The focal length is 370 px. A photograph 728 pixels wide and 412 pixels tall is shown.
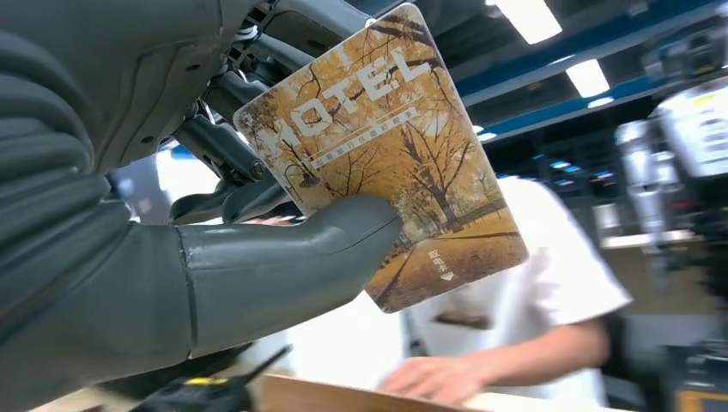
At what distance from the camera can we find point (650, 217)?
64.72 inches

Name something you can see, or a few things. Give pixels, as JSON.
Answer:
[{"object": "hotel key card", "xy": [386, 164]}]

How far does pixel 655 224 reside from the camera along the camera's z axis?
1.64 metres
